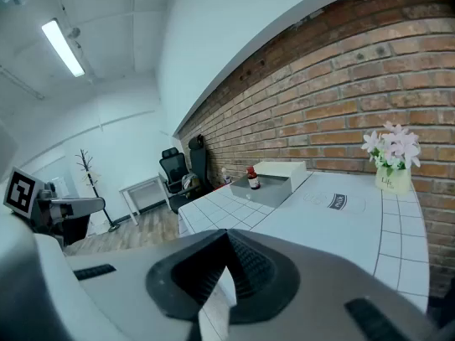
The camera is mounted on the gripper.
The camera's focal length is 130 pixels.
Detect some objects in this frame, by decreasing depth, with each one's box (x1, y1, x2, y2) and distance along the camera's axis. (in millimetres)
- black office chair: [159, 147, 189, 194], 2541 mm
- small white table: [119, 174, 171, 225], 2195 mm
- black office chair: [169, 135, 213, 214], 1578 mm
- red bottle: [246, 167, 261, 189], 549 mm
- gray box: [230, 174, 292, 208], 515 mm

